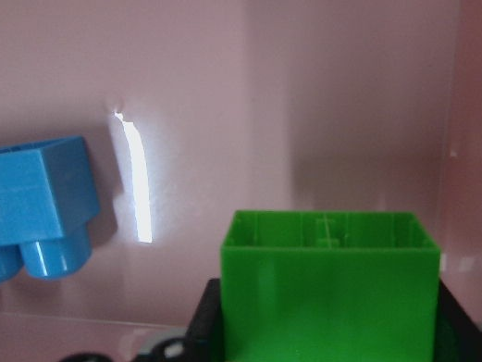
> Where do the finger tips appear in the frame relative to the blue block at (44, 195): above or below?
below
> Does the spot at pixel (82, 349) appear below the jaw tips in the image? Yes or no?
yes
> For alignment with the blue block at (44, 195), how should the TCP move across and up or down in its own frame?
110mm to the left; 36mm up
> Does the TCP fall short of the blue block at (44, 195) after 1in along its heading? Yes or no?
no
